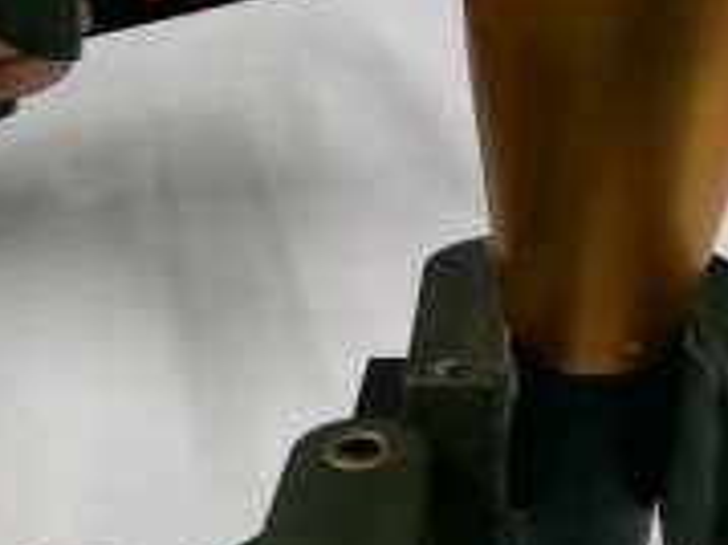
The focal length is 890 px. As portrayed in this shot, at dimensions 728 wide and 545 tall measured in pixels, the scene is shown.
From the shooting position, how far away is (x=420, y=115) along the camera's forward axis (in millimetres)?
377

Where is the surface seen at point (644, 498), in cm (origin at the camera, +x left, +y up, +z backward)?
(-2.7, -2.2, -8.4)

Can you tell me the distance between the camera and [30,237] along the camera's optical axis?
1.185 ft

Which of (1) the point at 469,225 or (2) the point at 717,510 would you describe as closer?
(2) the point at 717,510

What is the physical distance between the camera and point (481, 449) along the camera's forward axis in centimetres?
7.2

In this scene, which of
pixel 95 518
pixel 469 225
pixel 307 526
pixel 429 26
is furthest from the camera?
pixel 429 26

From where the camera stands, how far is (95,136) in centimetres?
41.4

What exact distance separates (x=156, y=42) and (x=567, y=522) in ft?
1.44

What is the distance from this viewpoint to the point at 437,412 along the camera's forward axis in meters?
0.07

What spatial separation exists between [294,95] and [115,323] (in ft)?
0.49

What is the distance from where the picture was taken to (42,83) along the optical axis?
0.30 m

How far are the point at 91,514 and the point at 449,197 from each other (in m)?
0.16

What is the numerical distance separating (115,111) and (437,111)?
0.15 metres

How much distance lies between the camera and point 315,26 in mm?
464

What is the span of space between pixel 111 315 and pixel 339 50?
189 mm

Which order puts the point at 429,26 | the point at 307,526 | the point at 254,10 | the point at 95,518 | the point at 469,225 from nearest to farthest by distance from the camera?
1. the point at 307,526
2. the point at 95,518
3. the point at 469,225
4. the point at 429,26
5. the point at 254,10

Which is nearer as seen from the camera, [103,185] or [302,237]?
[302,237]

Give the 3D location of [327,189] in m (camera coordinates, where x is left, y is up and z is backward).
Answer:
(0.013, 0.033, -0.348)

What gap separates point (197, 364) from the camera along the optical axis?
28.7cm

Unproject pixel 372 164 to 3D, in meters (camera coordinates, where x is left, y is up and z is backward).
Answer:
(-0.004, 0.043, -0.355)

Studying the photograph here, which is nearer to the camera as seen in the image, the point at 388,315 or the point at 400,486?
the point at 400,486

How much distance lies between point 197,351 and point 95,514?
0.197 feet

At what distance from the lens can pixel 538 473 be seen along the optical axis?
0.08m
